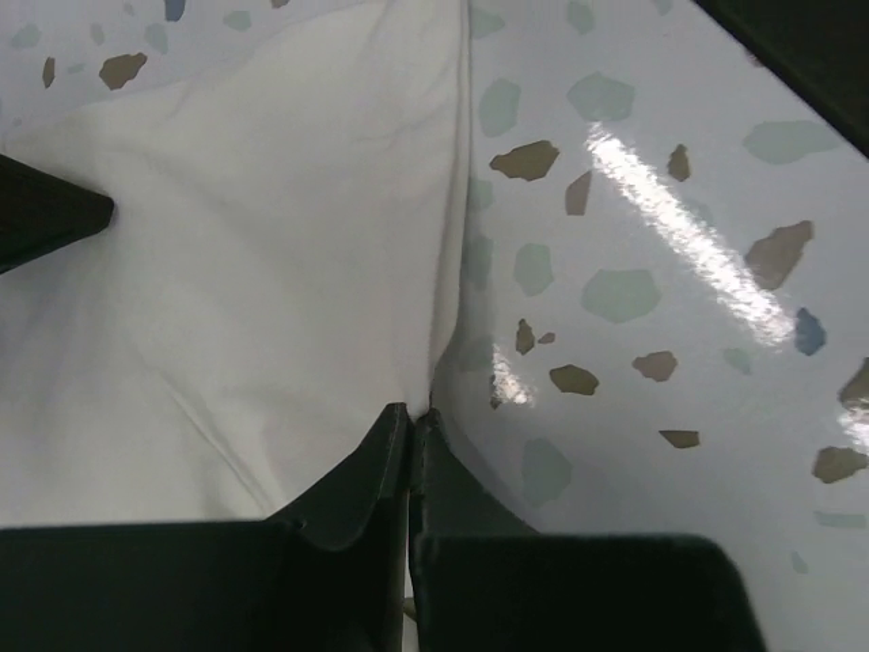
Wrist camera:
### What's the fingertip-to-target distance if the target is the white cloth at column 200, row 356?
Distance from the fingertips to the white cloth at column 200, row 356: 99 mm.

